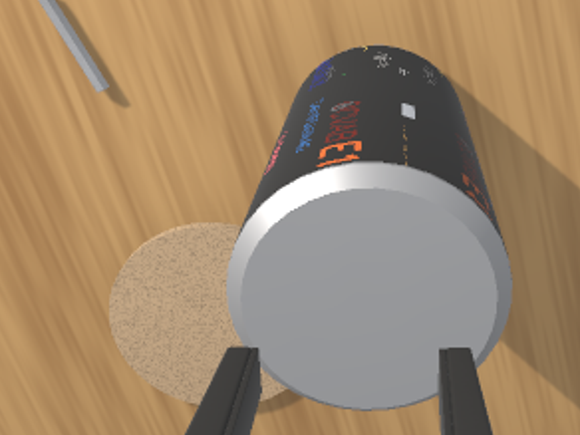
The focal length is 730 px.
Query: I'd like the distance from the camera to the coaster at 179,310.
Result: 31.8 cm.
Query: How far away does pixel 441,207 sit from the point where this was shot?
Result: 15.5 cm.
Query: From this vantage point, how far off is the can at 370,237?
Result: 16.0 cm.
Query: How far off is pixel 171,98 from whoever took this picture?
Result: 28.1 cm.
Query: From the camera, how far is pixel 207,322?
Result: 31.9 cm.
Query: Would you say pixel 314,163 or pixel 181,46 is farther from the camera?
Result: Pixel 181,46.
